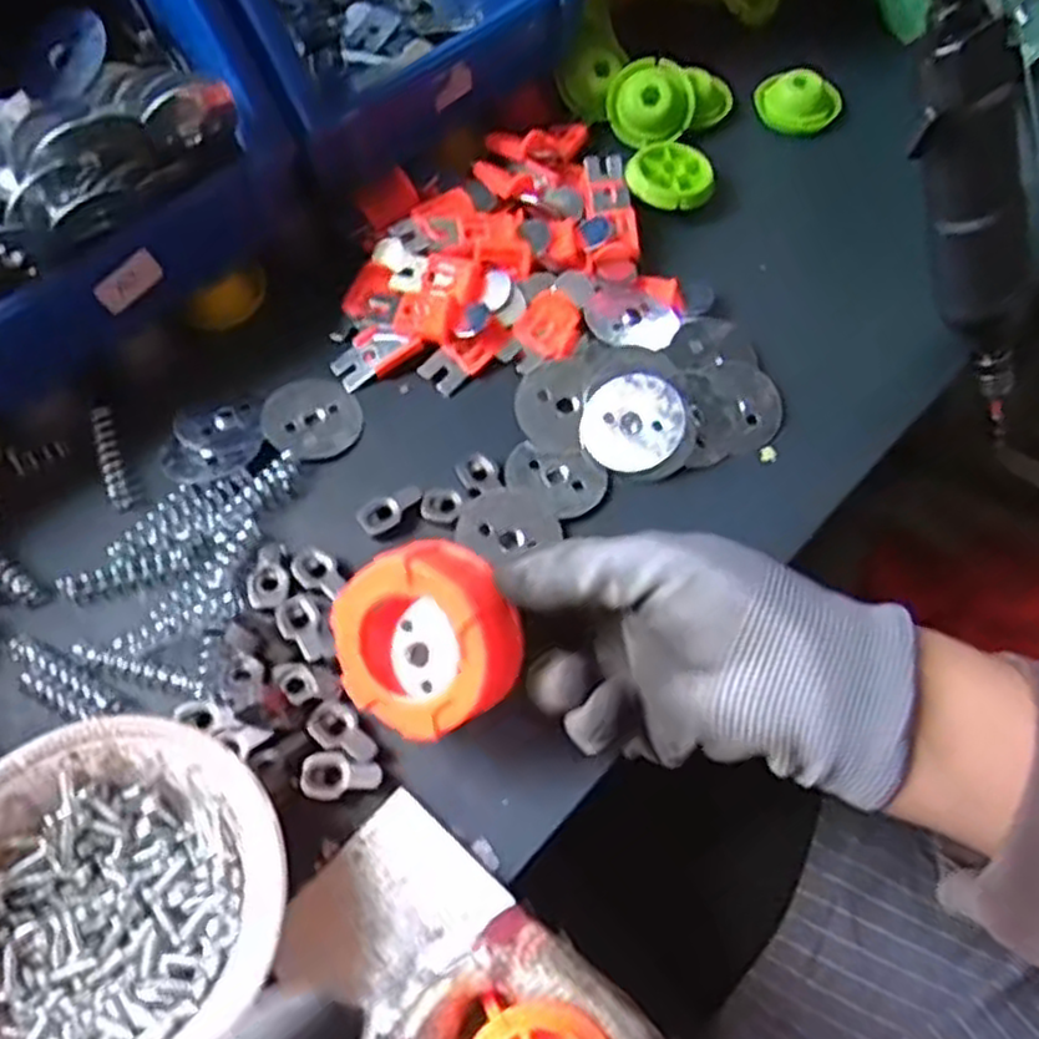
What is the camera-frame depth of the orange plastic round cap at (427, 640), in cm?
32.0
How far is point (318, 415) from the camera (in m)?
0.426
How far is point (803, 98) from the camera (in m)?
0.522
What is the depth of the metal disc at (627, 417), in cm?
41.4
